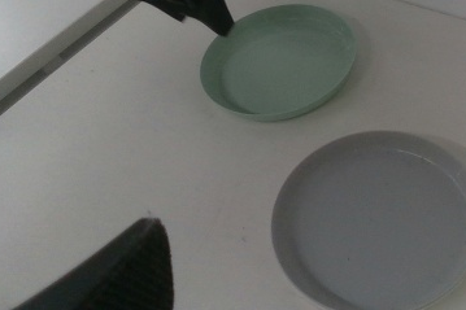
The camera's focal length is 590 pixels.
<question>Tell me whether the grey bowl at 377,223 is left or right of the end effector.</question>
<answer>right</answer>
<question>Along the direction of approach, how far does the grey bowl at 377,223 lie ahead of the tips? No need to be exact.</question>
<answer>36 centimetres</answer>
